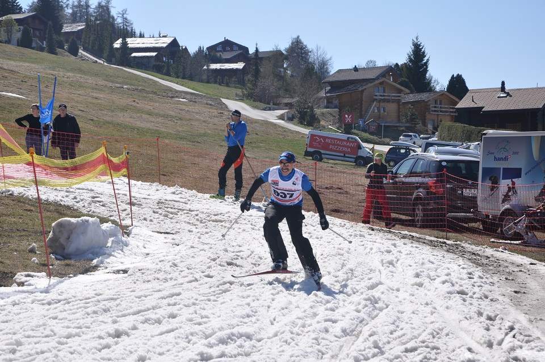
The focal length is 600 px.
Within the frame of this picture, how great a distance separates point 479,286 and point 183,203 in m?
7.37

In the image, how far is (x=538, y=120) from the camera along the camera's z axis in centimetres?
5703

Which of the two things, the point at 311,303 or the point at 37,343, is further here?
the point at 311,303

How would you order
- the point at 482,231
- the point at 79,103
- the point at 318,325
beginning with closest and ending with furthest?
the point at 318,325
the point at 482,231
the point at 79,103

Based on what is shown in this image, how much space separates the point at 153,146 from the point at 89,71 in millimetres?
45145

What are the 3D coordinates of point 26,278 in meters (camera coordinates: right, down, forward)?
(-2.90, 1.15, 7.06)

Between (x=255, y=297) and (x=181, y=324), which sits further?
(x=255, y=297)

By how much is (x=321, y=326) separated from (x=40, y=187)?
28.3 ft

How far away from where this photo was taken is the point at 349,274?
8562mm

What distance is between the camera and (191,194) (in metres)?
15.1

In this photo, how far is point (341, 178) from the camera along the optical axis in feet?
81.1

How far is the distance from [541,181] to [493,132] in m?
1.48

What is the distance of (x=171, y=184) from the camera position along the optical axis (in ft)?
55.8

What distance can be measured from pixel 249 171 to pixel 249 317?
16.5 metres

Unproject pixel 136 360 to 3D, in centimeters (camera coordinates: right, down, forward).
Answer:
(-115, 152, 506)

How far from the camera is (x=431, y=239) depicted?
38.9ft

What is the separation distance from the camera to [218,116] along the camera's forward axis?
164ft

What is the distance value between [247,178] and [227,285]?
13.3 m

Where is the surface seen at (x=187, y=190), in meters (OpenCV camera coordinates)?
(-2.27, 0.24, 15.83)

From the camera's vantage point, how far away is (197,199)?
14.4m

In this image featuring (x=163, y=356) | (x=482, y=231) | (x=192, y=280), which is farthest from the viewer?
(x=482, y=231)

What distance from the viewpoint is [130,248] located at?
932cm
